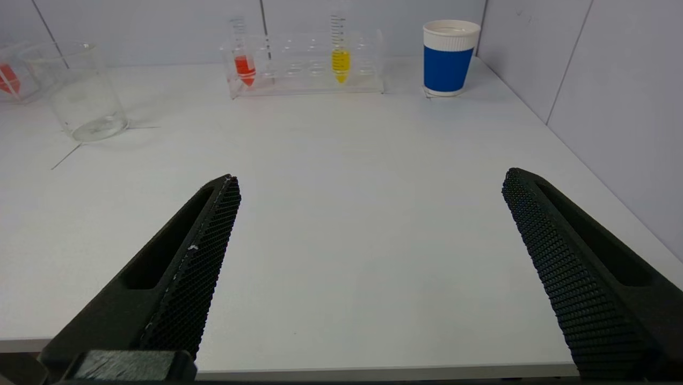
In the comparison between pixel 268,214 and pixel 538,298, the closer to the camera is pixel 538,298.
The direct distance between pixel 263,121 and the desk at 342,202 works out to 20 centimetres.
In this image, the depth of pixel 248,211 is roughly 32 centimetres.
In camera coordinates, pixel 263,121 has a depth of 47 centimetres.
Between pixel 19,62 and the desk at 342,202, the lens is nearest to the desk at 342,202.
